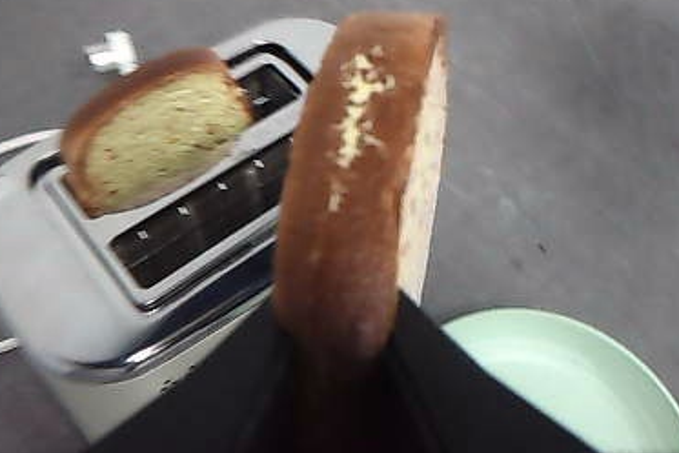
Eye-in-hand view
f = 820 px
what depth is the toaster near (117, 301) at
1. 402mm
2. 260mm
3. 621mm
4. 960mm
1
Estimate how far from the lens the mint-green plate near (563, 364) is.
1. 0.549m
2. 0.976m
1
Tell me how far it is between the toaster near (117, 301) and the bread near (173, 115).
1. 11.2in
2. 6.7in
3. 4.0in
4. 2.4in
3
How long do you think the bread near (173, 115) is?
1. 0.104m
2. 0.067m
1
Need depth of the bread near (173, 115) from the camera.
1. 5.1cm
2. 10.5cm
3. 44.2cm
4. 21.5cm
3
